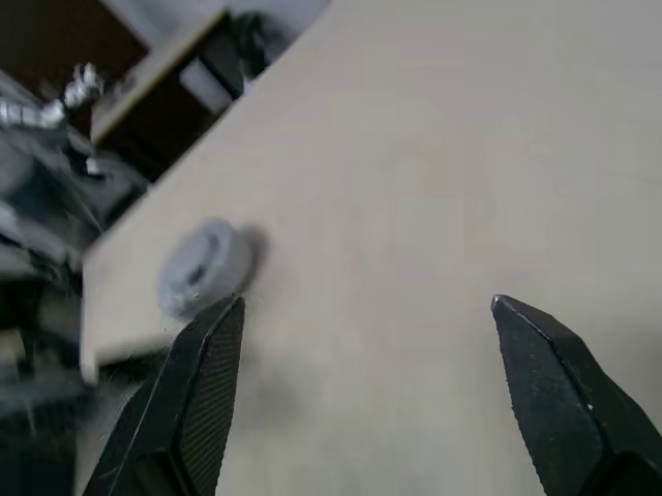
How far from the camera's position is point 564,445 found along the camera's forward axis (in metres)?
0.070

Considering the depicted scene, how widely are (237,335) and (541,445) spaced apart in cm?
6.8

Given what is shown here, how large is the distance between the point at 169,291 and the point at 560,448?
29.2 cm

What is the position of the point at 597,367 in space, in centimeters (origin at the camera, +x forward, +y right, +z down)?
(7.3, 4.9, 2.2)

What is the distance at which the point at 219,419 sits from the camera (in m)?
0.079

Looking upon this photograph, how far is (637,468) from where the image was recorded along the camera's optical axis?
0.060m

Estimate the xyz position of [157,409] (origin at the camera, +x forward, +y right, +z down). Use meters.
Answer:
(0.065, -0.027, 0.026)

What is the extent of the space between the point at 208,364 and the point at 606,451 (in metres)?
0.066

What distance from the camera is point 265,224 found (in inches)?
13.55

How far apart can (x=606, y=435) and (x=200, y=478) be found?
2.58 inches

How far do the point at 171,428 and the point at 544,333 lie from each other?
2.75 inches

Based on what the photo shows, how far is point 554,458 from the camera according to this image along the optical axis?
0.072 meters

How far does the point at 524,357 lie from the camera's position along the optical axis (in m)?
0.085

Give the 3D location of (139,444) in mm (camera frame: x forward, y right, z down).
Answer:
(61, -28, 30)

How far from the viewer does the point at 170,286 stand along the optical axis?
0.318 meters

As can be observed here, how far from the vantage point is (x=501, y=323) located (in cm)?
10.0

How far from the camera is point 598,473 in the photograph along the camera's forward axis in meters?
0.063
